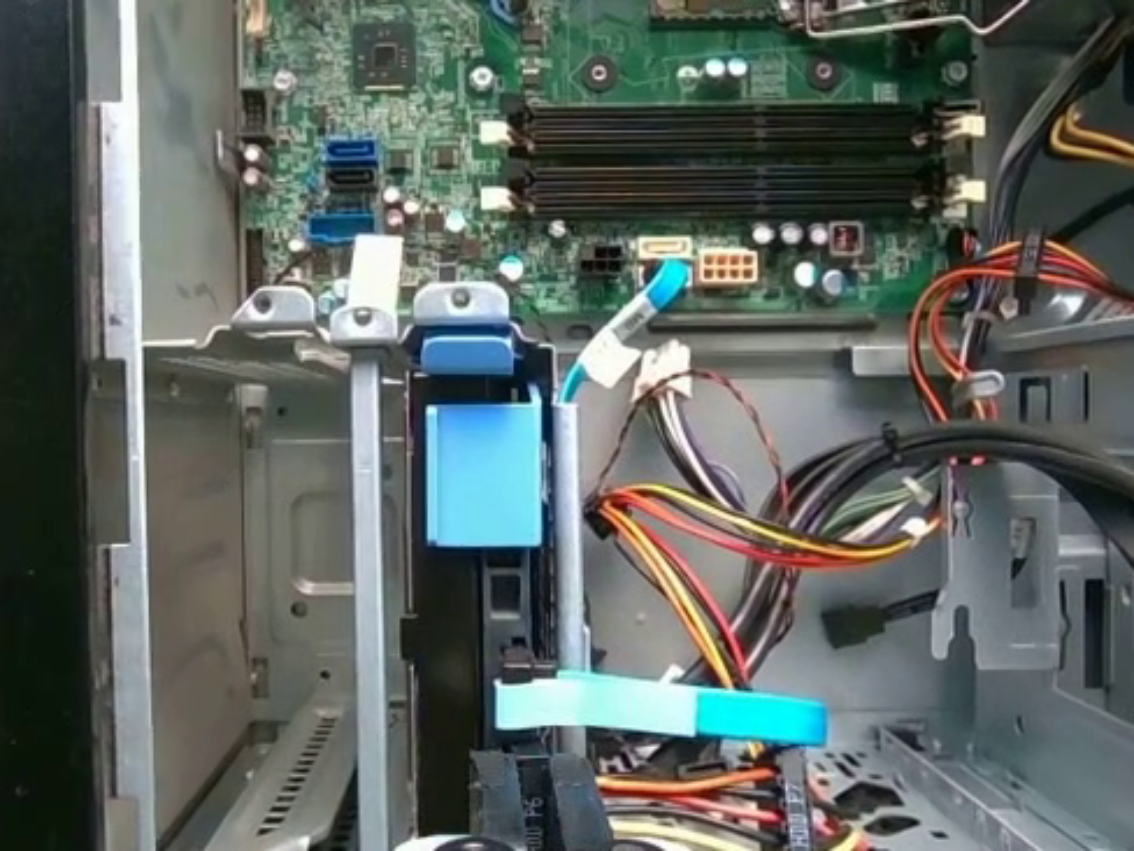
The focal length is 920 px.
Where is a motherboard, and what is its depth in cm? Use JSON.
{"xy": [568, 80], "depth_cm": 30.7}
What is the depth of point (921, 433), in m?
0.265
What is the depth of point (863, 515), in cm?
29.2
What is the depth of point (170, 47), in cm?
25.0
